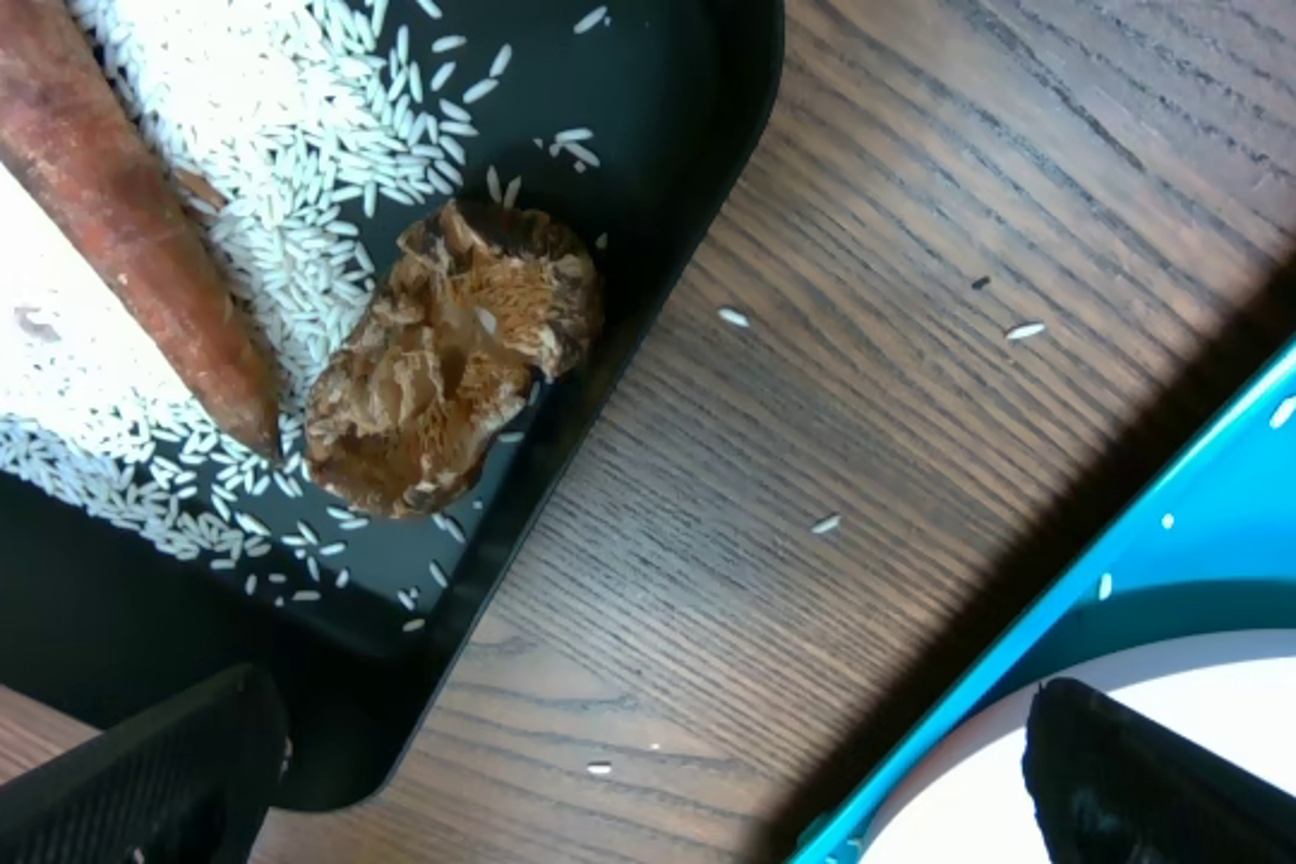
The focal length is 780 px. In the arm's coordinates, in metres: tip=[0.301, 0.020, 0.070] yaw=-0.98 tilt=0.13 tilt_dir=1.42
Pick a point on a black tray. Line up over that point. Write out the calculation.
Black tray: at (656, 219)
Spot straight below the gripper: (688, 460)
Gap right in the picture ≈ -0.007 m
Gap up in the picture ≈ 0.051 m
Picture right, in the arm's axes = (cos(yaw), sin(yaw)) = (cos(-0.98), sin(-0.98)) = (0.557, -0.830)
Picture up, in the arm's axes = (-sin(yaw), cos(yaw)) = (0.830, 0.557)
Move = gap right × picture right + gap up × picture up = -0.007 × (0.557, -0.830) + 0.051 × (0.830, 0.557) = (0.038, 0.034) m
Goal = tip + move = (0.301, 0.020) + (0.038, 0.034) = (0.339, 0.054) m
Length of the move = √(0.038² + 0.034²) = 0.051 m
Already lined up (within 0.02 m)? 0.051 ≥ 0.02, so no
